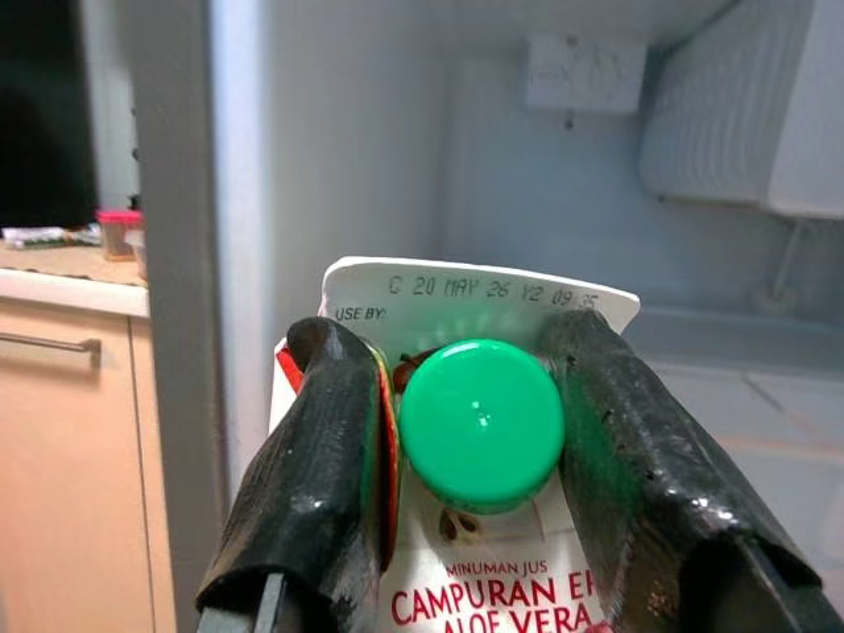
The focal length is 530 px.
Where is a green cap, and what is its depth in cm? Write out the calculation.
Location: (483, 423)
Endpoints: (469, 339), (493, 510)
Span in the image = sqrt((493 - 469)**2 + (510 - 339)**2) = 173 px
Real span ~ 2.7 cm
Distance = focal length * real span / span in the image = 530 * 2.7 / 173 = 8.3 cm
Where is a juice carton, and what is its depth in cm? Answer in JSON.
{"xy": [493, 529], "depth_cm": 9.1}
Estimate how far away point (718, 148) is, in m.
0.259
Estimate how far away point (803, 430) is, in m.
0.265
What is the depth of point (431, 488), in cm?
8.2
